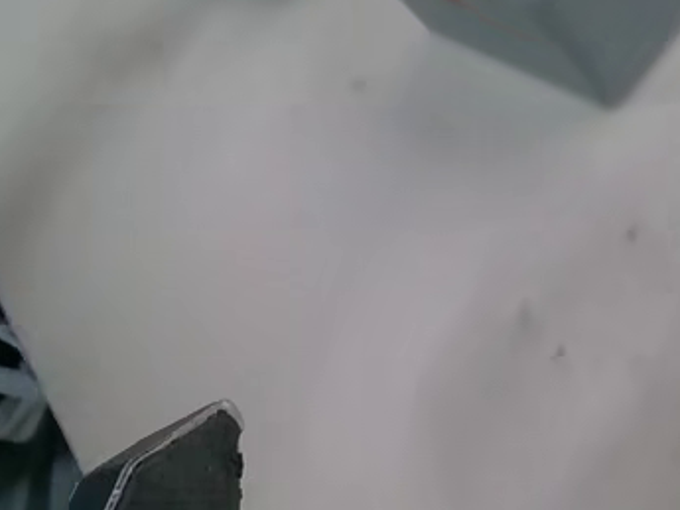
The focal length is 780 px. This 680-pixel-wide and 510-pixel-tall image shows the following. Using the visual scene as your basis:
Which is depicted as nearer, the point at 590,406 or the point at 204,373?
the point at 590,406

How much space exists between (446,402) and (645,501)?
0.05 m

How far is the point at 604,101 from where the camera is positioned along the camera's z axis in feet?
0.58

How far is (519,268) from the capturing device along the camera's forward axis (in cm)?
17.2

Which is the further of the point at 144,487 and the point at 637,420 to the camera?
the point at 637,420

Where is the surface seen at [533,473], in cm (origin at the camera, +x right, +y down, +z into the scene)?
(3.8, 4.3, 14.7)

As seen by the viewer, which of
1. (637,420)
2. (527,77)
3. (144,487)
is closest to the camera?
(144,487)

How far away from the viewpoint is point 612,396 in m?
0.15

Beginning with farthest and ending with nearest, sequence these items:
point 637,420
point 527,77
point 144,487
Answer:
point 527,77 > point 637,420 > point 144,487

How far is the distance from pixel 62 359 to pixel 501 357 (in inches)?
5.44

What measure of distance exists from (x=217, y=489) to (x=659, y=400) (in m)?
0.09

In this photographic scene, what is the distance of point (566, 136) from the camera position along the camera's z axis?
7.19 inches

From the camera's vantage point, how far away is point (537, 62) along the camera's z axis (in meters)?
0.19

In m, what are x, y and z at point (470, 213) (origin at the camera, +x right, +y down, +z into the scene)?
(0.031, -0.010, 0.186)

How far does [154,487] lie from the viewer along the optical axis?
8.3 centimetres

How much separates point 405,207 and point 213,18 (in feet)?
0.41

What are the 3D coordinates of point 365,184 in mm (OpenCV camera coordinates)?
(7, -18, 207)

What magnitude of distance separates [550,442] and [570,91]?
0.09m

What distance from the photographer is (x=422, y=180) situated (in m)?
0.20

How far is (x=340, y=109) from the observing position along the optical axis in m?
0.23

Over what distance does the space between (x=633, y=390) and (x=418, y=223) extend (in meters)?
0.07

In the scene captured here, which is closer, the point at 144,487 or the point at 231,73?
the point at 144,487

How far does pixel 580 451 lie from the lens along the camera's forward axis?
14.4 centimetres
